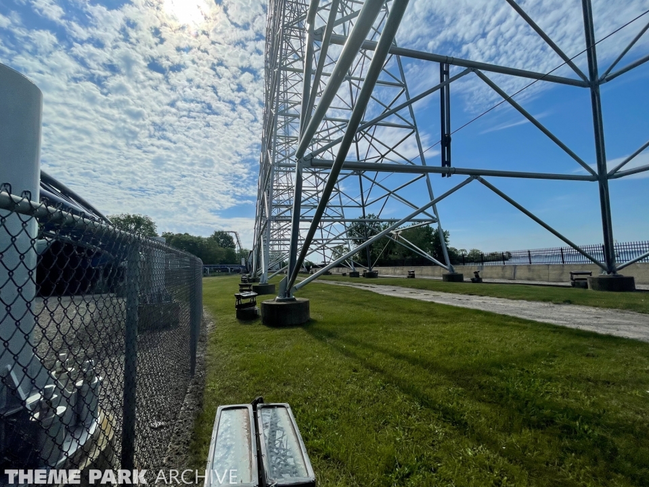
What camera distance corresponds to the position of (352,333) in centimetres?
624

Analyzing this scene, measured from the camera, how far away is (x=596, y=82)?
8337 mm

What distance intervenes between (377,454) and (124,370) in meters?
1.96

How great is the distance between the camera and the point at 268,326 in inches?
293

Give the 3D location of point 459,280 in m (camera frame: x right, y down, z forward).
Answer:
(6.54, 1.77, 15.52)

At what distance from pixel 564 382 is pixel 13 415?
4725 mm

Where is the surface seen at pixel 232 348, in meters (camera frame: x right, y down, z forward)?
(-1.71, 1.94, 5.92)

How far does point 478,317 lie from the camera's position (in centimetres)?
700

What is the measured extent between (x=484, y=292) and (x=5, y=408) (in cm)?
1230

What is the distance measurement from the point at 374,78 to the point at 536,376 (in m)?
3.86

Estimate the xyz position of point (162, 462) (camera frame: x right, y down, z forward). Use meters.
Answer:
(-1.36, 1.85, 2.70)

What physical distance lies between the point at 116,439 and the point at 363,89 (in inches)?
153

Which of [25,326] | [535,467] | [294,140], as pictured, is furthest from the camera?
[294,140]

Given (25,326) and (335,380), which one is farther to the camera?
(335,380)

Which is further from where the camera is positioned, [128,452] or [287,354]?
[287,354]

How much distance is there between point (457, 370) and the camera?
409 centimetres

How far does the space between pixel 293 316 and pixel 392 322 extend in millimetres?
2221

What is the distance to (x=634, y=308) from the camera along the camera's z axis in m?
7.19

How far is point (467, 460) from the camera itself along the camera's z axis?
2.45m

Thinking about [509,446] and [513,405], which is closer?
[509,446]

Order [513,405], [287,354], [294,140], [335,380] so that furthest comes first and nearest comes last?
[294,140] → [287,354] → [335,380] → [513,405]

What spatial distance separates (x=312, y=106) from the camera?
5772mm

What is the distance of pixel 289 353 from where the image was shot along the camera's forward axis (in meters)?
5.19
